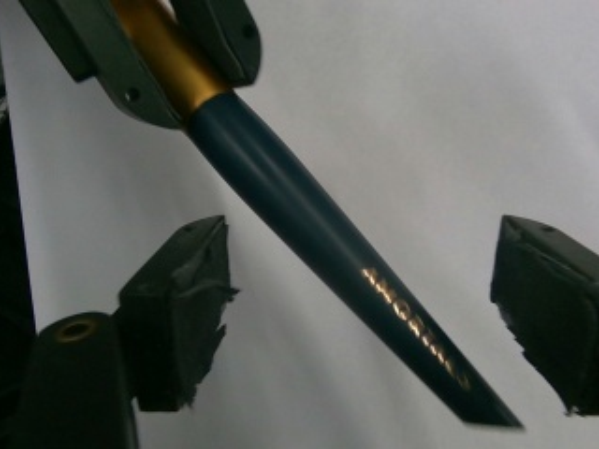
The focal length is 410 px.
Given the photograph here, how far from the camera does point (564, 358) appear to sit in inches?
2.83

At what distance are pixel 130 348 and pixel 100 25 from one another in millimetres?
63

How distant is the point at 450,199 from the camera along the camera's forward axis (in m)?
0.186

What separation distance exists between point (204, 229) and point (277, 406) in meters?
0.102

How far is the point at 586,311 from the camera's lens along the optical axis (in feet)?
0.216

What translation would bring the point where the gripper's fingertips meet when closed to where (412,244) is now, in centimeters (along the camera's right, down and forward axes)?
(3.6, 0.2, 6.9)

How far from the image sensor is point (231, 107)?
9.6cm

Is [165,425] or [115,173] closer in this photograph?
[165,425]

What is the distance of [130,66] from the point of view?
0.086 metres

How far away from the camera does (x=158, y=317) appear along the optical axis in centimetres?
7.0

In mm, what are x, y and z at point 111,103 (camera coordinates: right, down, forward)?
(-94, -60, 208)

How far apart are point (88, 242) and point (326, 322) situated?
11.3cm

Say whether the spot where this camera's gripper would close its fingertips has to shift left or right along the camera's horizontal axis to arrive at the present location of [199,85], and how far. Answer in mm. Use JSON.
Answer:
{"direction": "left", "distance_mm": 39}

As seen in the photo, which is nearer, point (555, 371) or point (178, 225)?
point (555, 371)

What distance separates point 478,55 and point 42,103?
0.736 feet

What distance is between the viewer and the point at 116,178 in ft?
0.647

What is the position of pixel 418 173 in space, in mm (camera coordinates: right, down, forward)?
(57, -24, 191)

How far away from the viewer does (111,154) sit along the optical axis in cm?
20.1

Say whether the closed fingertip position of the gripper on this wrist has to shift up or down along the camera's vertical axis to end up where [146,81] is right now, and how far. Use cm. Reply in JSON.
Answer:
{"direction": "up", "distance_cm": 3.7}

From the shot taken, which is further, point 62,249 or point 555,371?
point 62,249

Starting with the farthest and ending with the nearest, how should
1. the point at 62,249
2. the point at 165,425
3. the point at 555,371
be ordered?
the point at 62,249, the point at 165,425, the point at 555,371

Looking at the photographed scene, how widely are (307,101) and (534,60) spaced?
0.397 feet

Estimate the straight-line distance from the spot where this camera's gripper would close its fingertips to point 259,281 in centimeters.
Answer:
7.8

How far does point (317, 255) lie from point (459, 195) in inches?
4.76

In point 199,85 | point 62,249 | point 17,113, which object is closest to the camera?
point 199,85

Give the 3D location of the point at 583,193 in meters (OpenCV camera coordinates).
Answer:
(0.134, -0.015, 0.183)

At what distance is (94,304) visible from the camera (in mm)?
181
